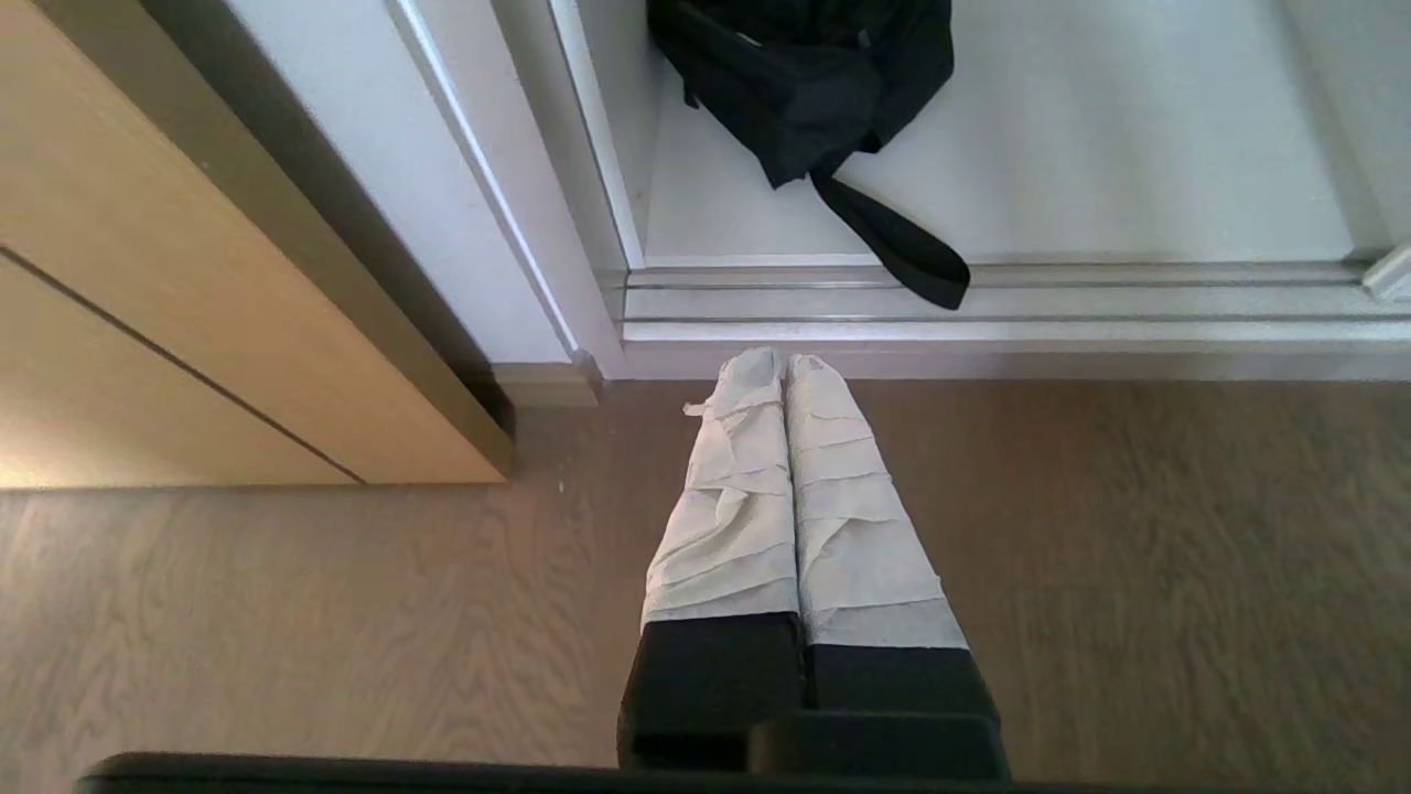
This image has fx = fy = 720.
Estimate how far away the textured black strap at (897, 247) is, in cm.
72.4
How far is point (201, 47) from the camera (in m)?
0.387
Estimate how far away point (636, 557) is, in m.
0.693
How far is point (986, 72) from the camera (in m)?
0.823
